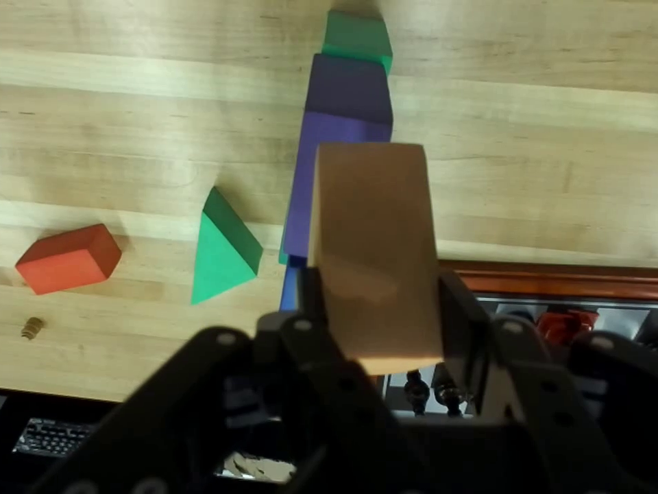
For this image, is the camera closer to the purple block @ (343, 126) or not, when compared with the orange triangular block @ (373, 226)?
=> No.
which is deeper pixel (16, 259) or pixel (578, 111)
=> Pixel (16, 259).
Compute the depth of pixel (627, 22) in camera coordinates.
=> Approximately 0.319 m.
